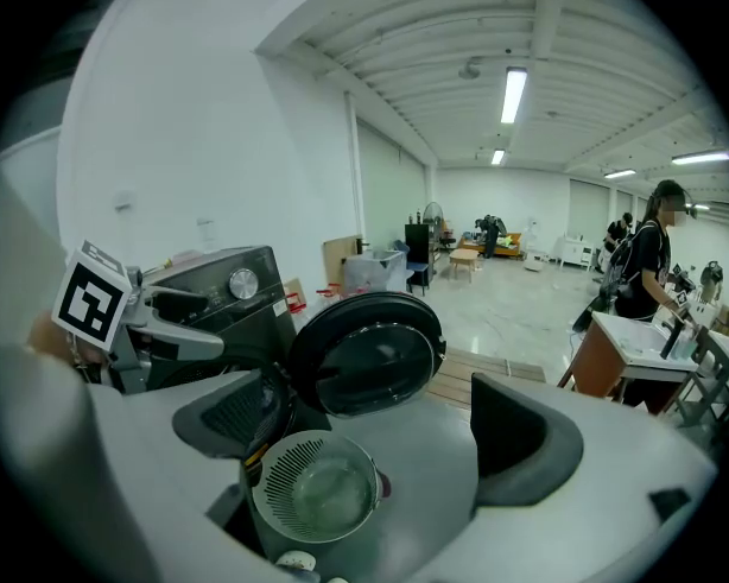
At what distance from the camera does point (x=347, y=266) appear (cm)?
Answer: 178.9
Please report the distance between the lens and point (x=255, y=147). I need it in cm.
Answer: 89.3
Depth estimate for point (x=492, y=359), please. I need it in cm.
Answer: 122.4
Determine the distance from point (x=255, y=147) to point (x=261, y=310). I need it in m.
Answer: 1.230
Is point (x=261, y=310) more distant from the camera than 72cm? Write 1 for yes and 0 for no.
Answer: 0
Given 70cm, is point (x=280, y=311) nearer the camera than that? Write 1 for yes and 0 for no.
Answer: 1
